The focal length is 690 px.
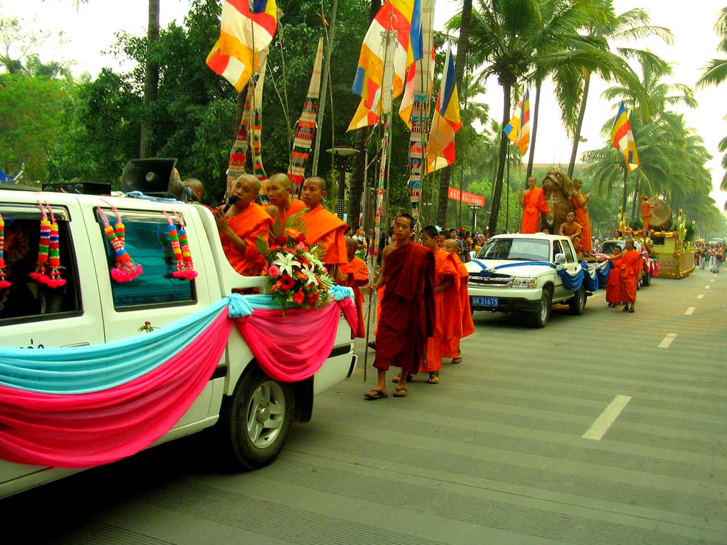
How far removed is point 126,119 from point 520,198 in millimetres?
12004

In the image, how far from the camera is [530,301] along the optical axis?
501 inches

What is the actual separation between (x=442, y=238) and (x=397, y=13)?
3259mm

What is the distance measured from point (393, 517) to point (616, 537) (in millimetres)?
1271

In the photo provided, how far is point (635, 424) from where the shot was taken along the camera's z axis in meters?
6.38

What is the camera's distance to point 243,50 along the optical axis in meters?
7.70

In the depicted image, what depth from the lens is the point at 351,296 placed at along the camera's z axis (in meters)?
5.83

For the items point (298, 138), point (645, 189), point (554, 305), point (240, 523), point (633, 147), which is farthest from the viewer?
point (645, 189)

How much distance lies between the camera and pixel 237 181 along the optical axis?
17.2 ft

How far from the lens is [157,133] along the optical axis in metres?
21.0

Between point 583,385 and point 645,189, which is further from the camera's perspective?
point 645,189

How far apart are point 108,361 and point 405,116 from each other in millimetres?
8170

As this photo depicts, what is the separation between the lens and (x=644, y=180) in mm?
56215

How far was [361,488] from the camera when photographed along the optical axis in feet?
15.0

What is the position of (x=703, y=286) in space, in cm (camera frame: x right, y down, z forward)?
(1386, 55, 2828)

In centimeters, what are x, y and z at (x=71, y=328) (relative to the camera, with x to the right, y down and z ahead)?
(-143, 27, 340)

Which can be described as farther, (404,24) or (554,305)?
(554,305)

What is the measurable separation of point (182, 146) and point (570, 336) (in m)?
13.4

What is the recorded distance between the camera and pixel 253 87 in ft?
26.2

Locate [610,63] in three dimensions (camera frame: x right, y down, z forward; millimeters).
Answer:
(7778, -6574, 21841)

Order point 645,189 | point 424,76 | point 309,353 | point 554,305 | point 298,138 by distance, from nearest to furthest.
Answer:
point 309,353
point 298,138
point 424,76
point 554,305
point 645,189

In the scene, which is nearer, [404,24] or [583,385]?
[583,385]

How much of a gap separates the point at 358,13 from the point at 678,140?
4951 cm
